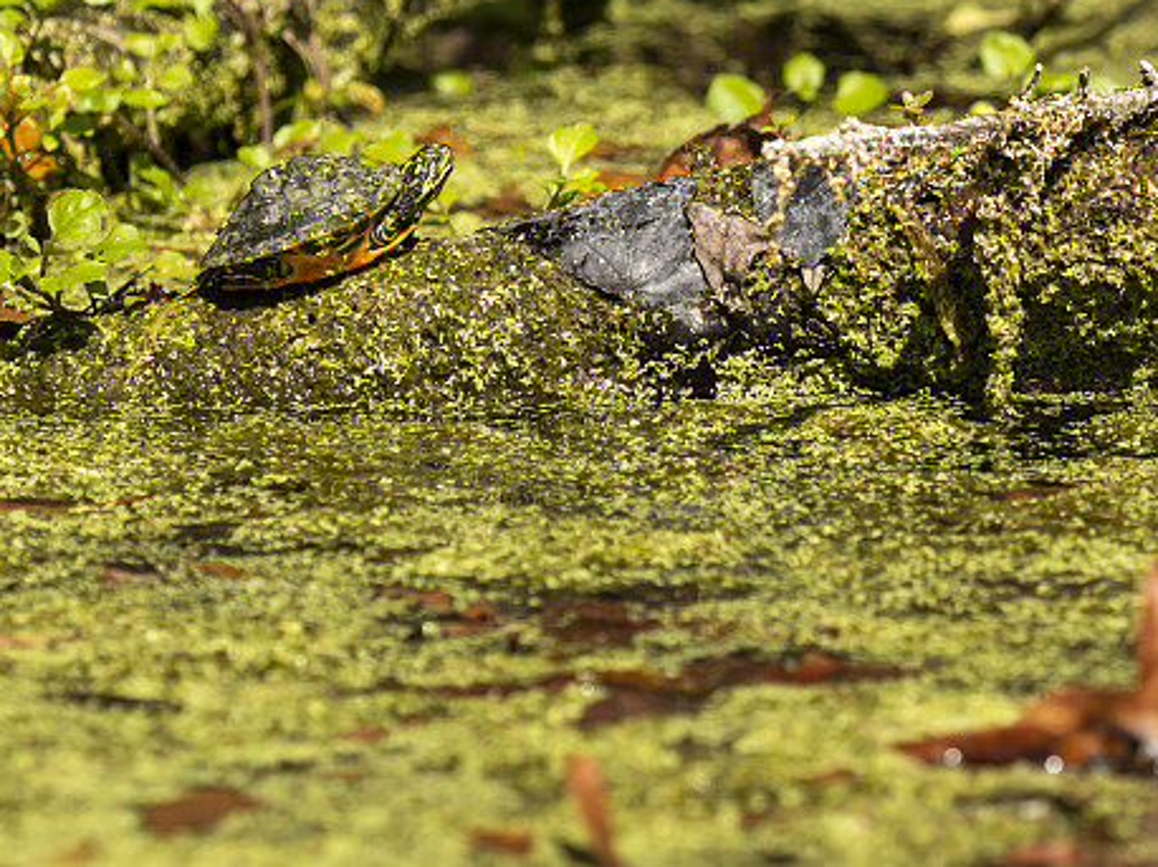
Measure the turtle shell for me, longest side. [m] The maximum extent of the turtle shell is roughly 0.16 m.
